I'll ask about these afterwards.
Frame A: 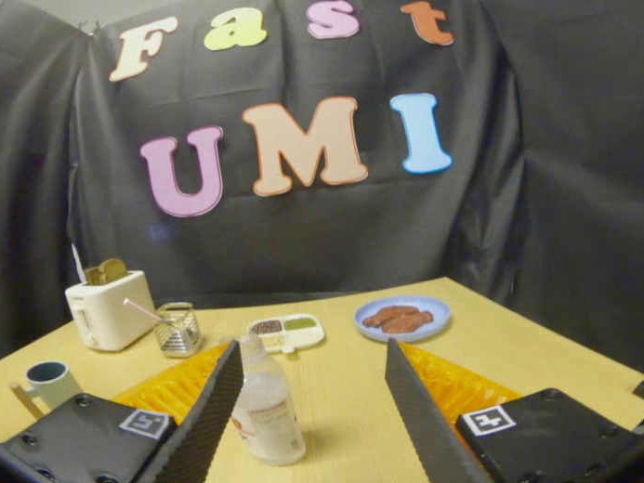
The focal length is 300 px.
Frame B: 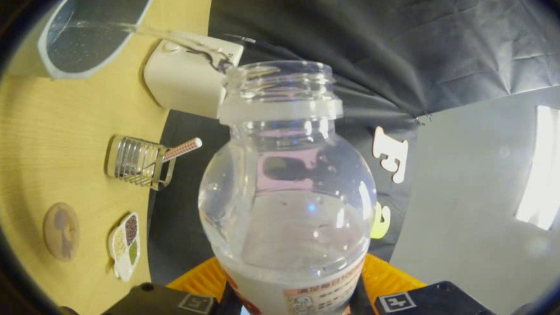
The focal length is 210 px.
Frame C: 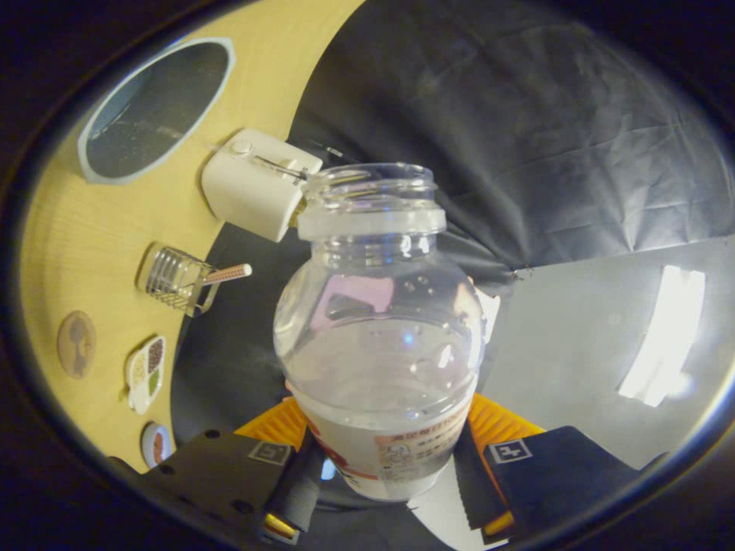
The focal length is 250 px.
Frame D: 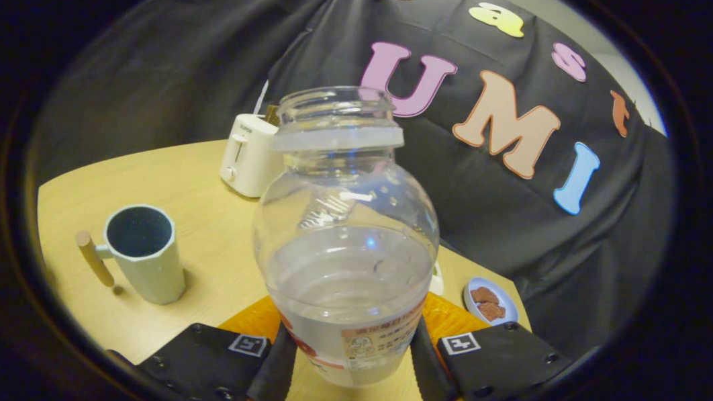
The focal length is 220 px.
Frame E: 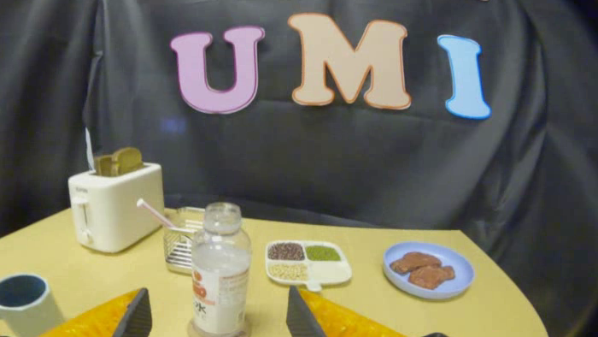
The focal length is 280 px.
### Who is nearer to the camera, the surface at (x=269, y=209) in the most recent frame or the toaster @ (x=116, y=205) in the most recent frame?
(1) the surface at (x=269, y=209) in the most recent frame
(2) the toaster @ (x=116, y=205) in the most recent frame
(2) the toaster @ (x=116, y=205) in the most recent frame

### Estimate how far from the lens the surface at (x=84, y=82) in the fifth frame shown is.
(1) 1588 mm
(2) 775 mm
(2) 775 mm

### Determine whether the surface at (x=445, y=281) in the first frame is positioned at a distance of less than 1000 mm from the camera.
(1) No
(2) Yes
(2) Yes

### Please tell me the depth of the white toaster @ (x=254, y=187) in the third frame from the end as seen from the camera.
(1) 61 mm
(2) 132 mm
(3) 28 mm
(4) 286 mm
(4) 286 mm

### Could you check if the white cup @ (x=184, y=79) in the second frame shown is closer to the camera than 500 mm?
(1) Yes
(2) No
(1) Yes

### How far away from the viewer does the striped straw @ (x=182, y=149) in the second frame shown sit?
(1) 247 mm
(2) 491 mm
(1) 247 mm

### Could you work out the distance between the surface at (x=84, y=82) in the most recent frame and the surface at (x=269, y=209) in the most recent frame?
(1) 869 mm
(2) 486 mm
(1) 869 mm

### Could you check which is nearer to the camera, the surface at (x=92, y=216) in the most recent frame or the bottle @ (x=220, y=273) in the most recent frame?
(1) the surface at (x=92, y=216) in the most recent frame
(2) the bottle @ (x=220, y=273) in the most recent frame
(2) the bottle @ (x=220, y=273) in the most recent frame

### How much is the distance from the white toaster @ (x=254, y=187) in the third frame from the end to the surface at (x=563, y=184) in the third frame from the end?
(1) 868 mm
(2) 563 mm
(1) 868 mm

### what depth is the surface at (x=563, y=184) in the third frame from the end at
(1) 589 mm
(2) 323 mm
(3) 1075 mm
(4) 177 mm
(1) 589 mm

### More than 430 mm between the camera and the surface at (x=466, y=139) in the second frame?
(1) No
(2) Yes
(2) Yes

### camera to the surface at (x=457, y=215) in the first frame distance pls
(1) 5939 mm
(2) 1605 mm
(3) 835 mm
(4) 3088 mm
(3) 835 mm

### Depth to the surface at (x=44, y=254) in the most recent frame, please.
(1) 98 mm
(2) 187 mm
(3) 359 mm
(3) 359 mm

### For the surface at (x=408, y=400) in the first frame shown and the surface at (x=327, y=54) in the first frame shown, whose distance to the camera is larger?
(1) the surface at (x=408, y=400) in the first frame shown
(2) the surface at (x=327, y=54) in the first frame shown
(2) the surface at (x=327, y=54) in the first frame shown

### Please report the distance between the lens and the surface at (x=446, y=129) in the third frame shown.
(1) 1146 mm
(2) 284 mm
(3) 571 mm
(3) 571 mm

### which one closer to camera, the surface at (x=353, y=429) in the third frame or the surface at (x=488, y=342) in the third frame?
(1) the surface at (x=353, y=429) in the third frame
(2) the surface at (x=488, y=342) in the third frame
(1) the surface at (x=353, y=429) in the third frame

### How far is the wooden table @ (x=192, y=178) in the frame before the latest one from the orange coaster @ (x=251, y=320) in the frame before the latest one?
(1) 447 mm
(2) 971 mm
(1) 447 mm

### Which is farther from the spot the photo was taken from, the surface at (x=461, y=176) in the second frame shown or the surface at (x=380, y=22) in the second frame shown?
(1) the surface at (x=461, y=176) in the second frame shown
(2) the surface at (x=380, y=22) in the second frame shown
(1) the surface at (x=461, y=176) in the second frame shown

